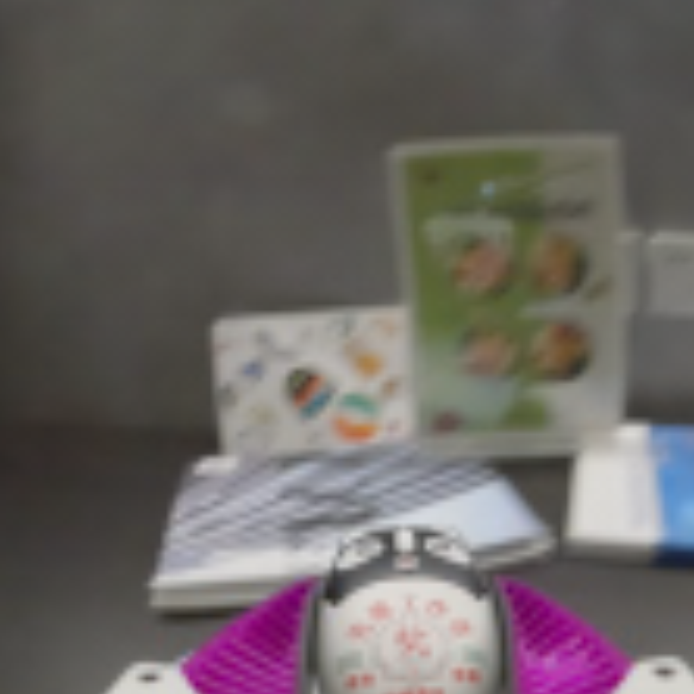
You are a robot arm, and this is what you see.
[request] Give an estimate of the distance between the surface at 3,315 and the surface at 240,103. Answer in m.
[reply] Roughly 0.478 metres in a straight line.
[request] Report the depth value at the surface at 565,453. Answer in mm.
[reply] Depth: 513 millimetres.
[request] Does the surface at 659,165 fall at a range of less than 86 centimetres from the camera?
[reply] Yes.
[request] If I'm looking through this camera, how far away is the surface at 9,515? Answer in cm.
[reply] About 48.5 centimetres.
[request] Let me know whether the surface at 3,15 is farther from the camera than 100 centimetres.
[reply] No.
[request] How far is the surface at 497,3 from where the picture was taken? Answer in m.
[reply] Its depth is about 0.494 metres.
